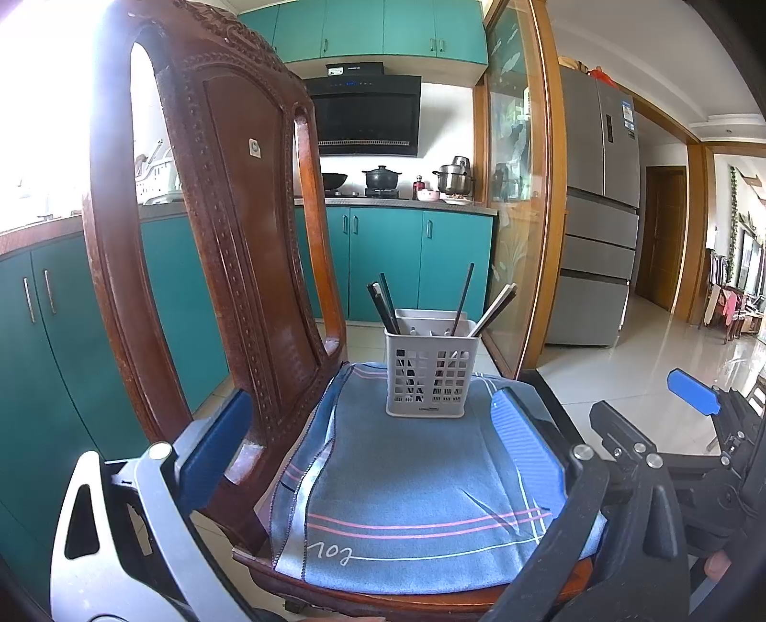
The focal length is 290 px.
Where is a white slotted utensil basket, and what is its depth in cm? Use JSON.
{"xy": [429, 366], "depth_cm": 41.1}
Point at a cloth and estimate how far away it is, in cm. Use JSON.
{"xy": [384, 504], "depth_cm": 28.8}
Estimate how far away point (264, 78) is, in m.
0.268
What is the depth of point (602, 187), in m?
1.258
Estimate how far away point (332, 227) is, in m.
1.624
